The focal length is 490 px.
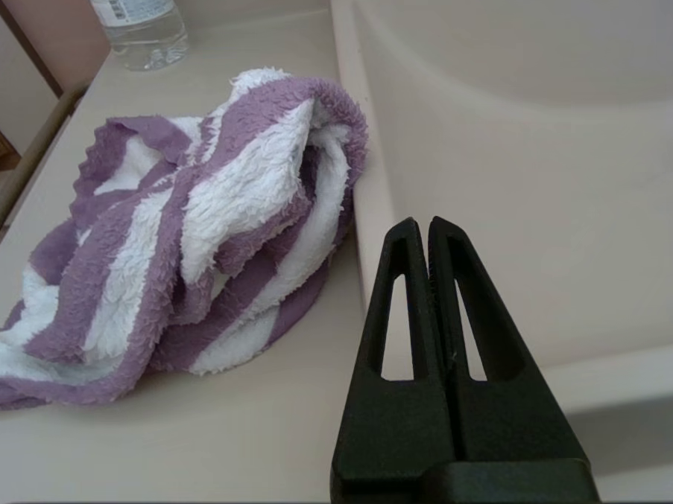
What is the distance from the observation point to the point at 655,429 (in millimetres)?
134

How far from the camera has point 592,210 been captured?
1.014ft

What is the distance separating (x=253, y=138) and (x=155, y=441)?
0.132m

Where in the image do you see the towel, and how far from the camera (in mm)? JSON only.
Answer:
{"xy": [186, 226], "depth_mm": 163}

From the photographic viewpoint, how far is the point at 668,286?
0.258 m

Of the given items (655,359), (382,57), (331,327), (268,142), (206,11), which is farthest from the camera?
(206,11)

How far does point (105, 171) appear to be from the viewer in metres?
0.256

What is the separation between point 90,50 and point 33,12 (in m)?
0.051

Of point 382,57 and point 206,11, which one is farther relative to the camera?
point 206,11

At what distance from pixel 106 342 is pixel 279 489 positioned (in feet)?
0.294

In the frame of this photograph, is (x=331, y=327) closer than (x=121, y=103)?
Yes

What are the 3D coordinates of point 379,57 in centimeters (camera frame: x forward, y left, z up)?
(36.9, -3.4, 14.9)

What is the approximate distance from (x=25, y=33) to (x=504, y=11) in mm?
441

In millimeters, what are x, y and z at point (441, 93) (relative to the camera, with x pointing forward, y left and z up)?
(395, -88, 131)

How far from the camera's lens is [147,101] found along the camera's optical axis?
0.414 m

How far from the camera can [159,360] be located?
214 millimetres

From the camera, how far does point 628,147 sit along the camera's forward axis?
13.80 inches

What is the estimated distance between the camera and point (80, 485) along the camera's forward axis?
0.651ft
